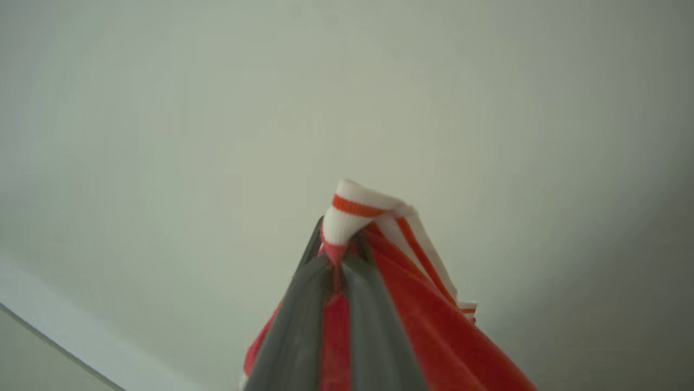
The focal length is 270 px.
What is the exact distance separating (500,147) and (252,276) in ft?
1.379

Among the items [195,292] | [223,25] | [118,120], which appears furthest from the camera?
[195,292]

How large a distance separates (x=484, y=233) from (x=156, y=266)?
54.9cm

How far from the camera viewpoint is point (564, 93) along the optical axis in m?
0.315

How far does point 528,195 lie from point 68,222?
768 millimetres

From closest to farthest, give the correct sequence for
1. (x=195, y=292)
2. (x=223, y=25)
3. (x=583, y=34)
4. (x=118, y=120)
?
1. (x=583, y=34)
2. (x=223, y=25)
3. (x=118, y=120)
4. (x=195, y=292)

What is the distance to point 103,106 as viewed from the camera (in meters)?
0.396

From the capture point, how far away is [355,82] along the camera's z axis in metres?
0.346

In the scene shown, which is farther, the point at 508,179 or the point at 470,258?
the point at 470,258

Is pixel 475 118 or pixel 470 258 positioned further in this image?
pixel 470 258

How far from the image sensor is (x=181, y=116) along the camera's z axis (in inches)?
15.12

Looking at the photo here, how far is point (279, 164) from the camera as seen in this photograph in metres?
0.391

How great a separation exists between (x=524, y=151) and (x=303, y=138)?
11.52 inches

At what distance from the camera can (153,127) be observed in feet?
1.293

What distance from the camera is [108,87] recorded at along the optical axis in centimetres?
38.5

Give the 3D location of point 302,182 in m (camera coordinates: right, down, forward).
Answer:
(-0.067, -0.051, 0.397)

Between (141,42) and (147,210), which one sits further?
(147,210)

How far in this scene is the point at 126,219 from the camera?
0.445 m

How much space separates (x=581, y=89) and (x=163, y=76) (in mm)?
553

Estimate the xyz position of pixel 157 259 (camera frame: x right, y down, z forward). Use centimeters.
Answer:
(-33.6, 7.6, 46.3)

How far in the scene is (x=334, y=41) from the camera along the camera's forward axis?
0.334m

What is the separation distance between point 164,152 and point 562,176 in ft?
1.868

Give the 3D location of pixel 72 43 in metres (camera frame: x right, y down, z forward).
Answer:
(-0.415, -0.261, 0.374)
